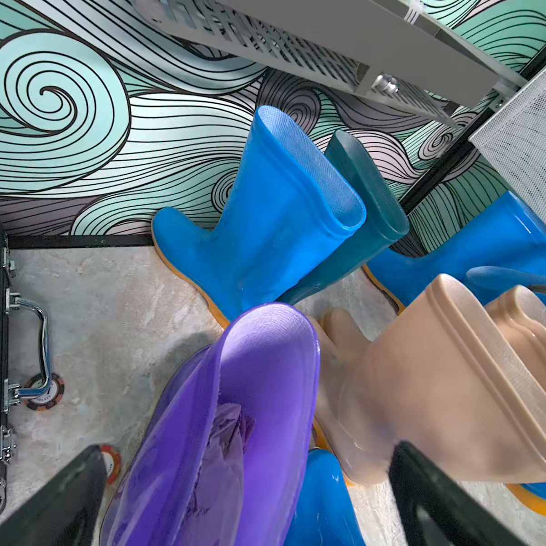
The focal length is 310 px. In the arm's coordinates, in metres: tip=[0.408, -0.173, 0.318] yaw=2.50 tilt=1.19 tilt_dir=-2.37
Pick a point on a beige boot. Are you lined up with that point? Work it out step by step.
Beige boot: at (437, 385)
Going straight down, the gripper lands at: (148, 515)
Offset right in the picture ≈ 0.226 m
Offset up in the picture ≈ 0.088 m
Picture right, in the arm's axes = (cos(yaw), sin(yaw)) = (cos(2.50), sin(2.50)) = (-0.801, 0.598)
Picture up, in the arm's axes = (-sin(yaw), cos(yaw)) = (-0.598, -0.801)
Move = offset right × picture right + offset up × picture up = 0.226 × (-0.801, 0.598) + 0.088 × (-0.598, -0.801) = (-0.234, 0.065) m
Goal = tip + move = (0.408, -0.173) + (-0.234, 0.065) = (0.174, -0.108) m
Distance to move = √((-0.234)² + 0.065²) = 0.243 m
Lined up (within 0.02 m)? 0.243 ≥ 0.02, so no
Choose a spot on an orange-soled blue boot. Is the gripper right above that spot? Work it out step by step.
Orange-soled blue boot: at (295, 209)
Going straight down, the gripper lands at: (148, 515)
Offset right in the picture ≈ 0.075 m
Offset up in the picture ≈ 0.222 m
Picture right, in the arm's axes = (cos(yaw), sin(yaw)) = (cos(2.50), sin(2.50)) = (-0.801, 0.598)
Picture up, in the arm's axes = (-sin(yaw), cos(yaw)) = (-0.598, -0.801)
Move = offset right × picture right + offset up × picture up = 0.075 × (-0.801, 0.598) + 0.222 × (-0.598, -0.801) = (-0.193, -0.133) m
Goal = tip + move = (0.408, -0.173) + (-0.193, -0.133) = (0.215, -0.306) m
Distance to move = √((-0.193)² + (-0.133)²) = 0.234 m
Lined up (within 0.02 m)? 0.234 ≥ 0.02, so no
